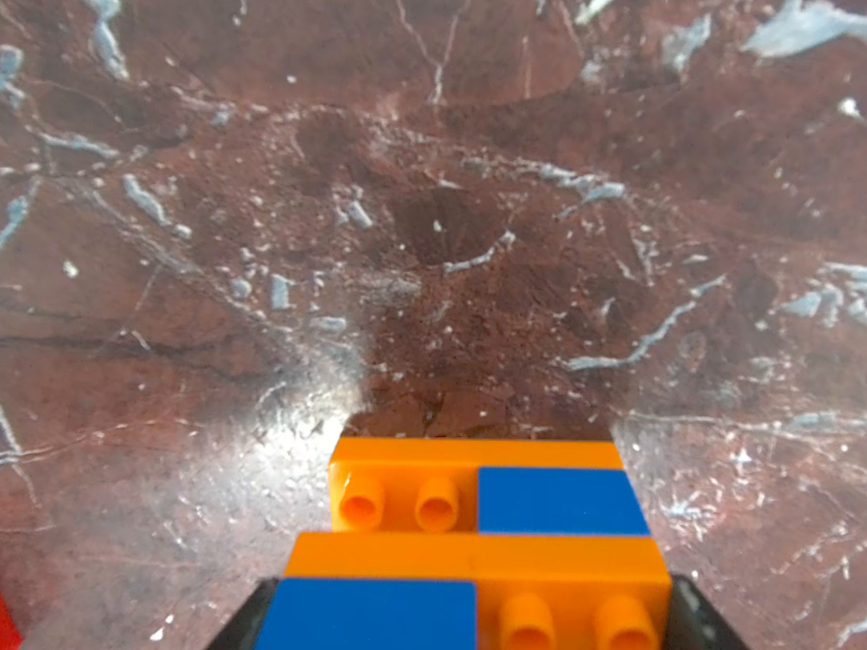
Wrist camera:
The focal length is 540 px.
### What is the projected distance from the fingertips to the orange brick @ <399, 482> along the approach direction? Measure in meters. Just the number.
0.019

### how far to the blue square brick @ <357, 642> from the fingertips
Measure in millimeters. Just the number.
27

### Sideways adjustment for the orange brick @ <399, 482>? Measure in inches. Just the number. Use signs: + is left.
0.6

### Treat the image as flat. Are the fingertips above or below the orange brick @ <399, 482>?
below

